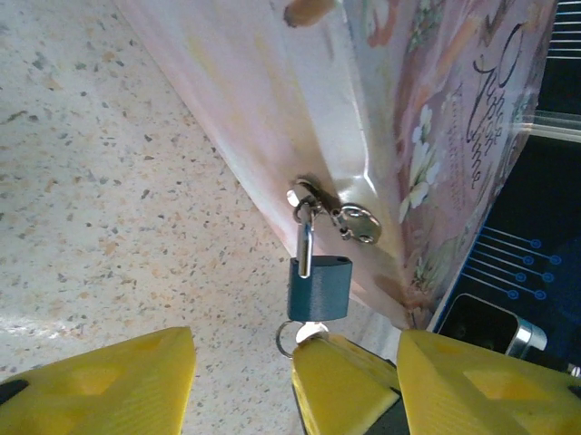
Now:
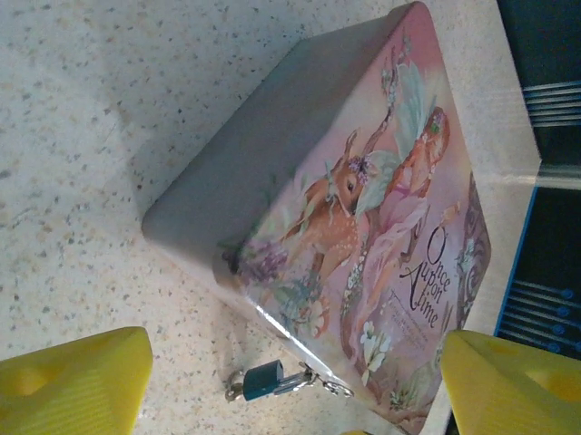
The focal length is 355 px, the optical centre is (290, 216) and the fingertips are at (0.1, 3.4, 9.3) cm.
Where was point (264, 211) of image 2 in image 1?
out of view
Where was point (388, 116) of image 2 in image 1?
out of view
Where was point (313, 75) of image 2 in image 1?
out of view
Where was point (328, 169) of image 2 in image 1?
out of view
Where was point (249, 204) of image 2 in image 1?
out of view
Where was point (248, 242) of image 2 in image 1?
out of view
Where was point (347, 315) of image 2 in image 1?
[413, 55]
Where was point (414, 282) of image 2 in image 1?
[479, 94]
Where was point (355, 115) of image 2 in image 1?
out of view
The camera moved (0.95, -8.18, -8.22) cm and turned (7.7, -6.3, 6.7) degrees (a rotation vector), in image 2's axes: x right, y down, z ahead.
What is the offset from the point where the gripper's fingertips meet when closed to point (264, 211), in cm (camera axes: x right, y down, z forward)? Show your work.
Same point in image 1: out of view, so can't triangulate
Estimated depth ≈ 12.9 cm
Right of the camera = (x - centre x) · depth / focal length = (264 - 290) · 12.9 / 355 = -0.9 cm
Down from the camera = (y - centre y) · depth / focal length = (211 - 216) · 12.9 / 355 = -0.2 cm
From the fingertips = (right, down, depth) - fingertips = (-0.9, -0.2, 12.9) - (0.1, 3.4, 9.3) = (-1.0, -3.6, 3.6) cm
Would closing now pinch that exact spot? no
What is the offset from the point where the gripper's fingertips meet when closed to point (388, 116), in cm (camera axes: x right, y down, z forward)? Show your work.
Same point in image 1: out of view, so can't triangulate
Estimated depth ≈ 17.2 cm
Right of the camera = (x - centre x) · depth / focal length = (388 - 290) · 17.2 / 355 = 4.7 cm
Down from the camera = (y - centre y) · depth / focal length = (116 - 216) · 17.2 / 355 = -4.8 cm
From the fingertips = (right, down, depth) - fingertips = (4.7, -4.8, 17.2) - (0.1, 3.4, 9.3) = (4.6, -8.2, 7.9) cm
Would closing now pinch that exact spot? no
